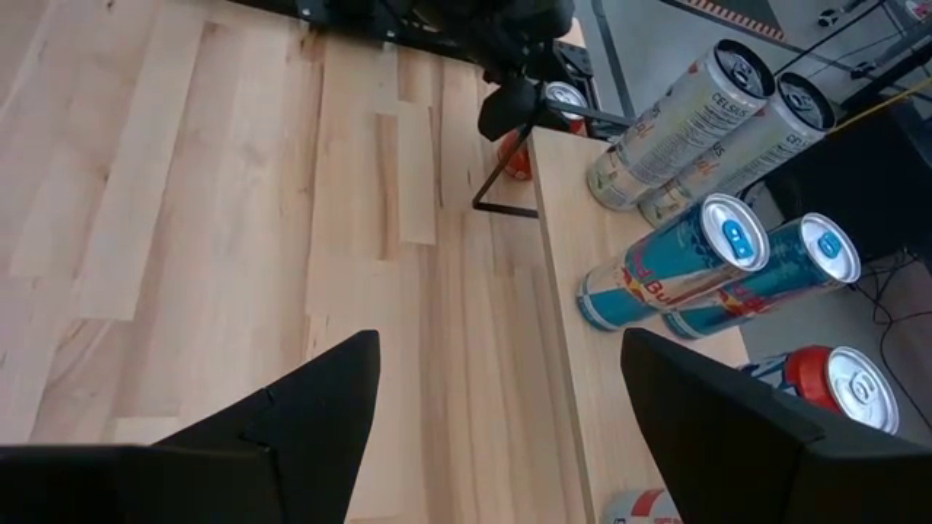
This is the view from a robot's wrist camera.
How much is the width of the white canned beverage located at <723, 88>, in inches?
Answer:
2.0 inches.
Which of these two is further from the camera: the white canned beverage located at <723, 88>, the red can located at <561, 89>?
Answer:
The red can.
What's the as-the-crow-flies distance from the white canned beverage located at <723, 88> to the red can located at <561, 89>, in inches?
Answer:
9.3 inches.
